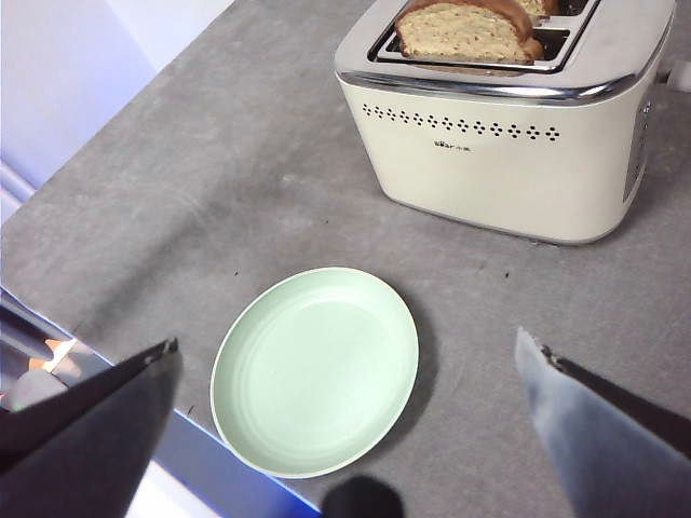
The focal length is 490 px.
Determine the physical width of the plate at (315, 367). In m, please.

Close to 0.194 meters.

Find the depth of the toaster at (529, 150). In m, please.

Approximately 0.364 meters.

In terms of distance to the camera, which is greater: the plate at (315, 367) or the bread at (490, 31)?

Probably the plate.

